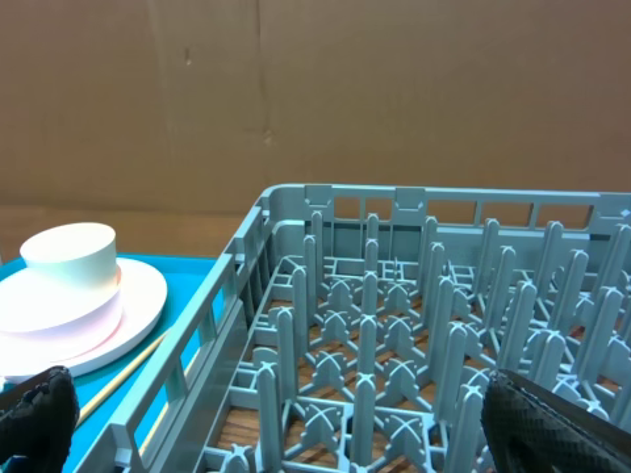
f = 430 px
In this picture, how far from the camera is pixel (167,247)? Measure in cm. about 55.5 cm
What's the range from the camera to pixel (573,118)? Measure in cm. about 52.4 cm
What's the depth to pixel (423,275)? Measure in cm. about 43.4 cm
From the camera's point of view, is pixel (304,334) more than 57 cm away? no
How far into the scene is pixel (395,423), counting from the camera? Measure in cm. about 28.4 cm
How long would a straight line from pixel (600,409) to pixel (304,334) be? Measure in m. about 0.209 m
